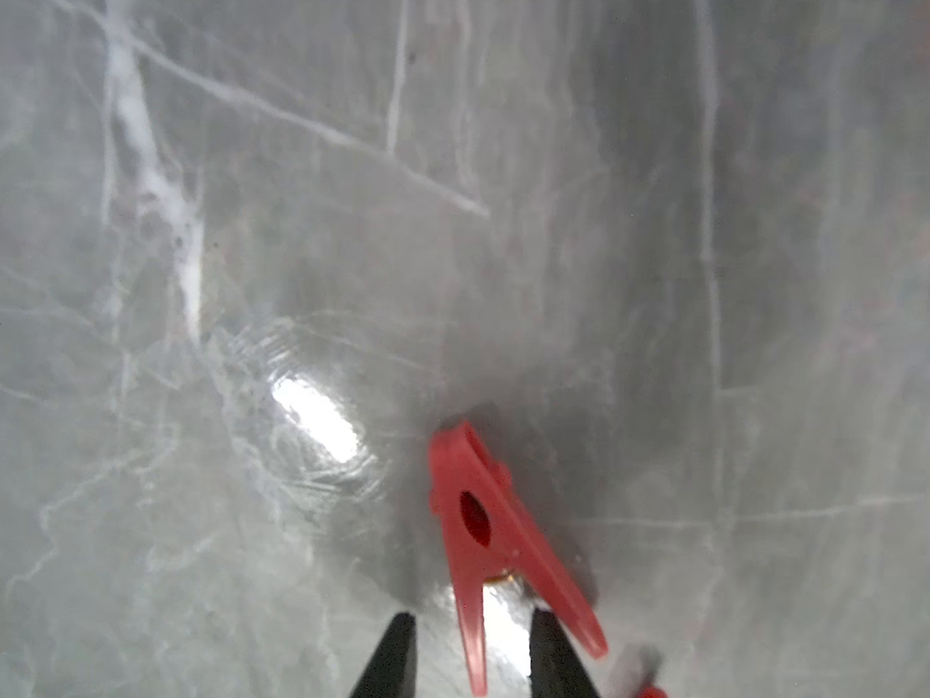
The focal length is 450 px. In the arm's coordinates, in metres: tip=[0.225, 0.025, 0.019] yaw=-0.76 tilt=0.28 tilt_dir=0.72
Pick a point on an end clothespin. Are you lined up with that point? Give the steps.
End clothespin: at (484, 520)
Spot straight below the gripper: (480, 622)
Error right in the picture ~ 0.001 m
Error up in the picture ~ 0.023 m
Picture right, in the arm's axes = (cos(yaw), sin(yaw)) = (cos(-0.76), sin(-0.76)) = (0.725, -0.689)
Picture up, in the arm's axes = (-sin(yaw), cos(yaw)) = (0.689, 0.725)
Move = error right * picture right + error up * picture up = 0.001 * (0.725, -0.689) + 0.023 * (0.689, 0.725) = (0.017, 0.016) m
New position = tip + move = (0.225, 0.025) + (0.017, 0.016) = (0.242, 0.041) m
Length of the move = sqrt(0.017**2 + 0.016**2) = 0.023 m
Lined up (within 0.02 m)? 0.023 >= 0.02, so no
